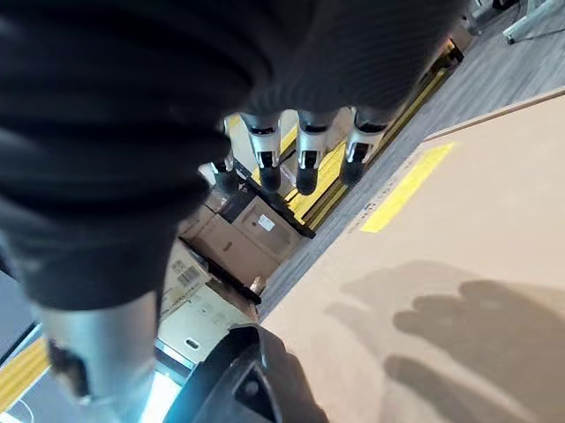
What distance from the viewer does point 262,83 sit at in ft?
0.229

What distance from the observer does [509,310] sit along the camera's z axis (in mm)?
142

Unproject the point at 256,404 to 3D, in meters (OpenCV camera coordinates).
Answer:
(-0.007, 0.091, 0.143)

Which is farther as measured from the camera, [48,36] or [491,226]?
[491,226]

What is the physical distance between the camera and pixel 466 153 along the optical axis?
0.913 ft

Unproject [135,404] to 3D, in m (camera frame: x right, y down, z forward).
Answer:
(-0.041, 0.055, 0.086)

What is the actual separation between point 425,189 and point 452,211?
2.60 inches

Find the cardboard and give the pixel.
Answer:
[459, 265]

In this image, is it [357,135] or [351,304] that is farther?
[351,304]

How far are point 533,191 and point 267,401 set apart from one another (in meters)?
0.210

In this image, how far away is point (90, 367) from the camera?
0.243ft

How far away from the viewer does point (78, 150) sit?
0.160ft

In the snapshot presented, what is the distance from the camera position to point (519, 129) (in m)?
0.237

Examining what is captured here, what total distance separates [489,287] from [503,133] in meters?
0.176

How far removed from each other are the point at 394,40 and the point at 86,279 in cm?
9.7

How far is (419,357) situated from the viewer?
0.159 meters

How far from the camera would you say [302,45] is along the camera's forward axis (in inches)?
2.63

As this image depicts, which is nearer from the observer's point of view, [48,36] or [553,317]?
[48,36]
